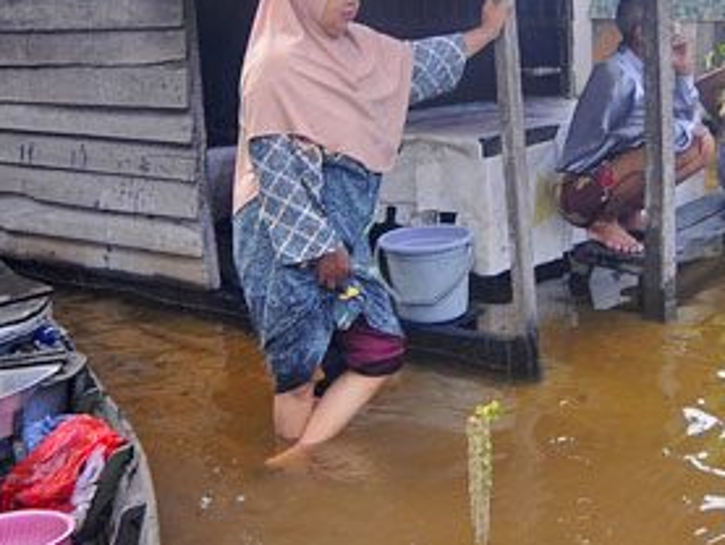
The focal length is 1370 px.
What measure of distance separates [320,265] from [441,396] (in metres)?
1.38

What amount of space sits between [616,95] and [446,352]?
5.83 feet

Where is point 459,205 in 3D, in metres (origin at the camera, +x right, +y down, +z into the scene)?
(0.52, -0.35, 7.39)

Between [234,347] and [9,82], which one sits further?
[9,82]

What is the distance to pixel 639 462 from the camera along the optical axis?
217 inches

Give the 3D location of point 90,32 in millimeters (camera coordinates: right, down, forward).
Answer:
(-1645, -1441, 8346)

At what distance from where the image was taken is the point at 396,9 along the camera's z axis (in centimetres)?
988

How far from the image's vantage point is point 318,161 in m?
5.39

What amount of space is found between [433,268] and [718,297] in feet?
6.49

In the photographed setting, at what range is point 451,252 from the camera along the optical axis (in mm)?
6872

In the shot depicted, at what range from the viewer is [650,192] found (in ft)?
23.8

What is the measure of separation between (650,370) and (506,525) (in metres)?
1.92

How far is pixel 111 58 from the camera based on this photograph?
8221 mm

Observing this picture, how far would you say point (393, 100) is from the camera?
5.70 m

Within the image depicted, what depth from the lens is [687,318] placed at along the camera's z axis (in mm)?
7504

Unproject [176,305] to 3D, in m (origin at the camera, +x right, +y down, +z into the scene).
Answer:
(-1.14, 0.20, 8.38)

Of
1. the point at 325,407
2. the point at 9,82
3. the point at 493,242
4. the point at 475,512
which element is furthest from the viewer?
the point at 9,82

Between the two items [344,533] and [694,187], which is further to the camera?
[694,187]

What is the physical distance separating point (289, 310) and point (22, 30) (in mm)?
4178

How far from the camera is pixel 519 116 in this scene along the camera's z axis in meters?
6.48

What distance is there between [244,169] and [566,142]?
9.17 feet

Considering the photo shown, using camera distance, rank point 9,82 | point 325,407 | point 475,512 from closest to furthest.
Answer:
point 475,512, point 325,407, point 9,82

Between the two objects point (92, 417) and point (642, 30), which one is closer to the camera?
point (92, 417)
